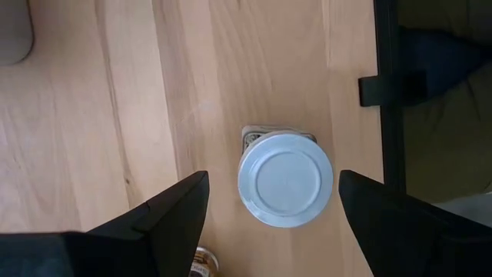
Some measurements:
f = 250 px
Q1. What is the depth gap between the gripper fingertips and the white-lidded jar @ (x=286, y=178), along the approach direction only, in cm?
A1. 0.6 cm

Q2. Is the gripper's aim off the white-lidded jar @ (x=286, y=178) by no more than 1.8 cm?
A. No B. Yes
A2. B.

